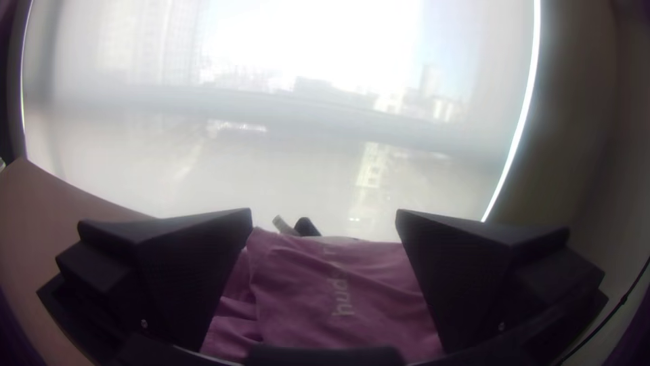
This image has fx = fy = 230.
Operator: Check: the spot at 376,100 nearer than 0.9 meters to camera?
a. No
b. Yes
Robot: b
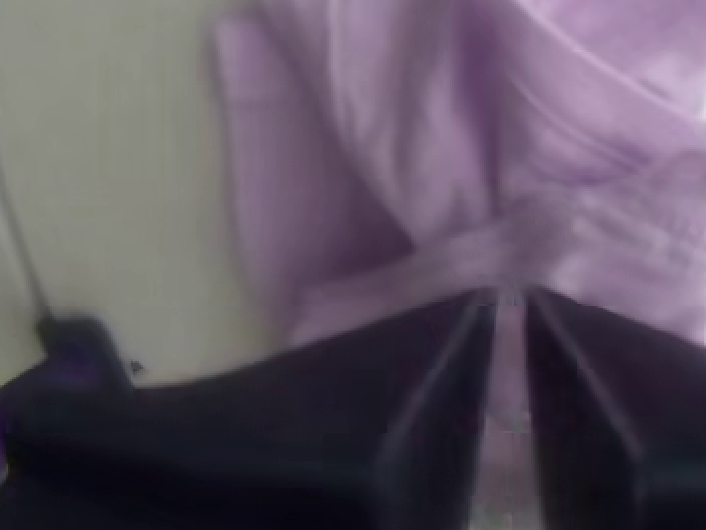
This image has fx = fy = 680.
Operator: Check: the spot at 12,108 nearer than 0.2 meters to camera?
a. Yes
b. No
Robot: b
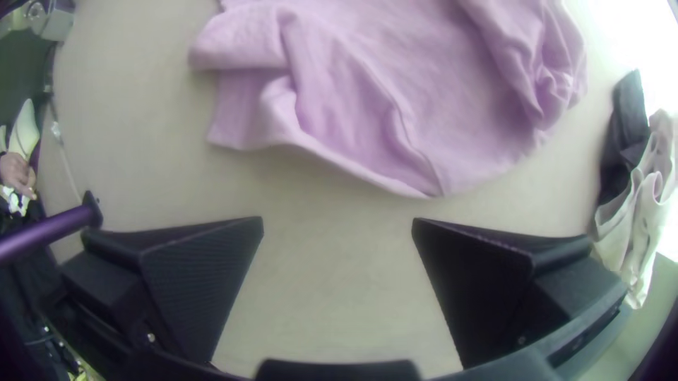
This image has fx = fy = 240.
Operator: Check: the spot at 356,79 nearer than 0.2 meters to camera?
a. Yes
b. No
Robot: a
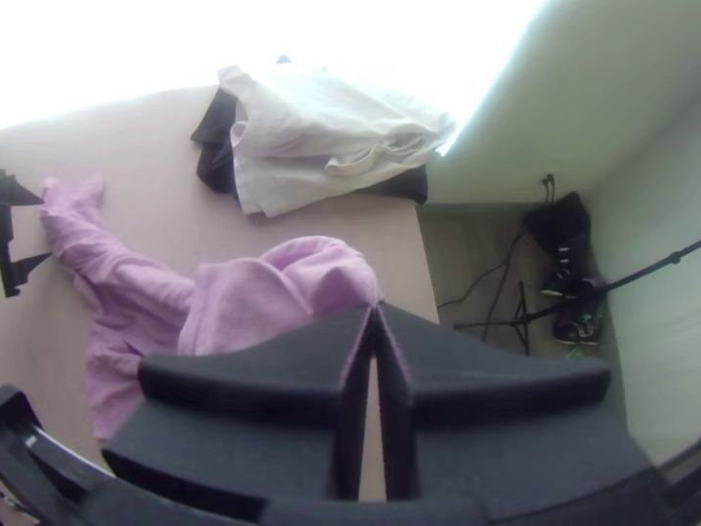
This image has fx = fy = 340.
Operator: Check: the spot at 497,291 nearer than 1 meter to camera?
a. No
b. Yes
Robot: a
